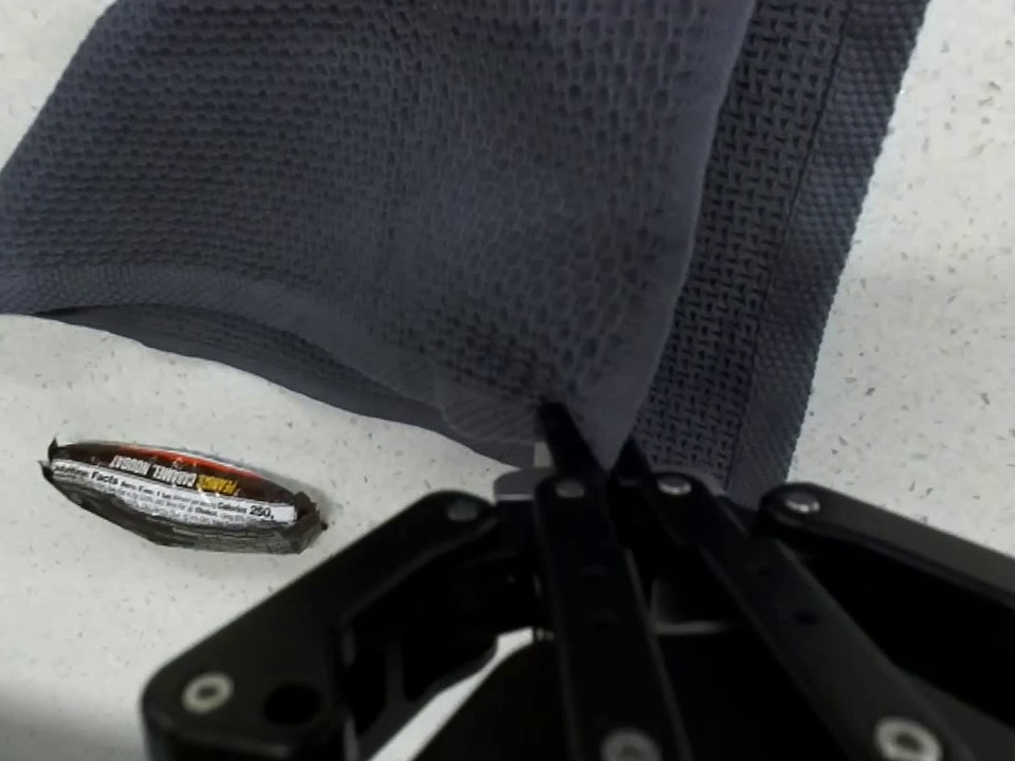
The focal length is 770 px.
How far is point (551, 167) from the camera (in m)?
0.164
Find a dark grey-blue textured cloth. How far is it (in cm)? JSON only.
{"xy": [461, 209], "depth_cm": 17.7}
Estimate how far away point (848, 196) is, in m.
0.211
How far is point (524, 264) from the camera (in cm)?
17.1
